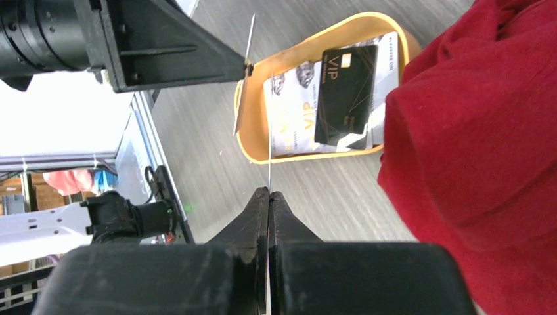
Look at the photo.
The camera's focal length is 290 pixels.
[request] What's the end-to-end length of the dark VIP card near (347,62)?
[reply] 0.077 meters
